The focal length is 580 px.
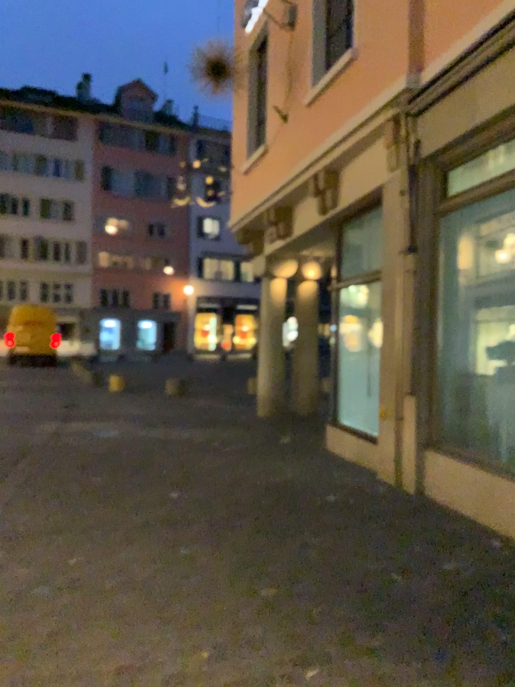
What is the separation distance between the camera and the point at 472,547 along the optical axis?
3633mm

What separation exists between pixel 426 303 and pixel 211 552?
272 centimetres

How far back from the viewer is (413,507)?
15.0 ft

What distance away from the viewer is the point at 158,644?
8.23 feet

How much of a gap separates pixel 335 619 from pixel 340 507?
1868mm

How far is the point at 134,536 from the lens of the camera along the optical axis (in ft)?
12.8

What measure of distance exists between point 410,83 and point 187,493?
3.95 m

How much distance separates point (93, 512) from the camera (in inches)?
175

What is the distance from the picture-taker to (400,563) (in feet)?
11.1

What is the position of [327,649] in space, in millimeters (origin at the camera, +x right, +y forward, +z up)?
(301, 2463, -1330)

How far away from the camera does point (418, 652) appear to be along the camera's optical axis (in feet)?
8.00

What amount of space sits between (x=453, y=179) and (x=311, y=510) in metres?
2.89

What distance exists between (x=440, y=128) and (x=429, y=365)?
6.26ft

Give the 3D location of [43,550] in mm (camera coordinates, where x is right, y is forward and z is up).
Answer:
(-1346, 3658, -1349)

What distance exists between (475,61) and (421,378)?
8.01 feet

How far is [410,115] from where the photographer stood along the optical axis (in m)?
4.99

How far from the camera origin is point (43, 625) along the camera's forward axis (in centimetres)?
271

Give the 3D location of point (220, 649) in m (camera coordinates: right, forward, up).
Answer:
(-0.15, 2.46, -1.33)
